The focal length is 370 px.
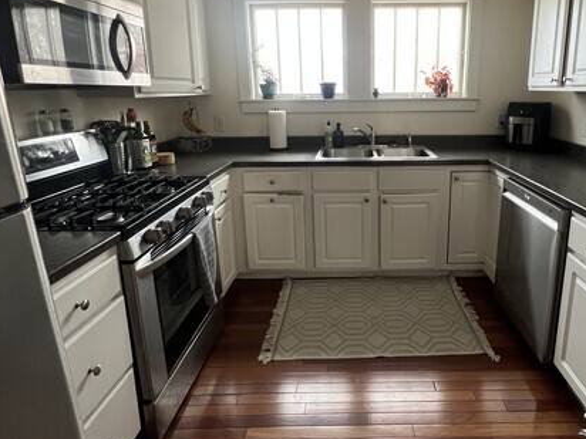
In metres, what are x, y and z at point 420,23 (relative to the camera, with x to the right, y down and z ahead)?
(1.04, -1.60, 2.73)

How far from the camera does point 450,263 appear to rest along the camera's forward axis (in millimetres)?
2696

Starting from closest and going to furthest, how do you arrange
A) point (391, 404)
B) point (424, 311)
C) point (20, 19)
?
point (20, 19)
point (391, 404)
point (424, 311)

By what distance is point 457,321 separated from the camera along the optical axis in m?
2.28

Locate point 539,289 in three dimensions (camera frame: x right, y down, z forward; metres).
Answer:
(1.25, 0.35, 1.76)

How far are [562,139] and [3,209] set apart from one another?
300 centimetres

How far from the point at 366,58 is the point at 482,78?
97 cm

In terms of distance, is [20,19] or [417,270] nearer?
[20,19]

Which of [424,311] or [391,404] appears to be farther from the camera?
[424,311]

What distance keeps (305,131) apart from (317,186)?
687 millimetres

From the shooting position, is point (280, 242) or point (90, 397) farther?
point (280, 242)

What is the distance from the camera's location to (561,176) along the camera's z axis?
1818 millimetres

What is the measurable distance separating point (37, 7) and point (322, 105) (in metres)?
1.94

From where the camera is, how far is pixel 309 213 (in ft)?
8.94

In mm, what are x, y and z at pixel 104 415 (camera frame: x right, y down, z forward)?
(-600, 633, 1490)

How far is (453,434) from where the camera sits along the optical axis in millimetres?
1633

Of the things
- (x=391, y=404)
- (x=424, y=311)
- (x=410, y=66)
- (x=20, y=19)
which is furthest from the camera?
(x=410, y=66)

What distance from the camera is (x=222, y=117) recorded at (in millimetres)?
3137

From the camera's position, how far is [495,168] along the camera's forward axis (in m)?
2.31

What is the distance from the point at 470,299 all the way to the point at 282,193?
1.49 meters

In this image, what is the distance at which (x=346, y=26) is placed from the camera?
277 cm

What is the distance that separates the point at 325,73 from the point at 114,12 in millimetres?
1610

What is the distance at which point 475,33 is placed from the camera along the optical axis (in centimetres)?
259
